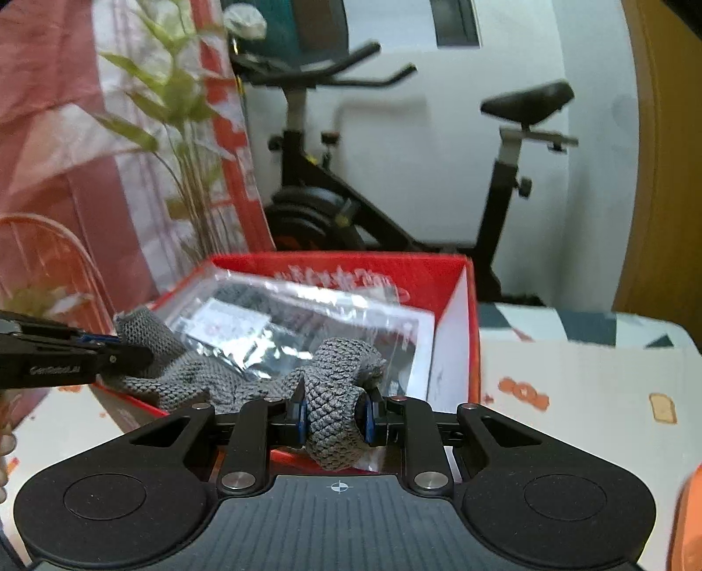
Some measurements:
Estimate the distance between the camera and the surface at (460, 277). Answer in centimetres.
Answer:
About 30.3 centimeters.
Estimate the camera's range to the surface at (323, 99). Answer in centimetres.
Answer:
About 101.8 centimeters.
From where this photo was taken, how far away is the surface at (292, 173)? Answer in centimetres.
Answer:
About 91.4 centimeters.
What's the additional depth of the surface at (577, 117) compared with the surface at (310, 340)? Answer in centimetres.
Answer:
About 35.4 centimeters.
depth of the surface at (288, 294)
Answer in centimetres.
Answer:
About 33.8 centimeters.
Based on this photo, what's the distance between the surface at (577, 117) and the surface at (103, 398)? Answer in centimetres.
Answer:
About 117.2 centimeters.
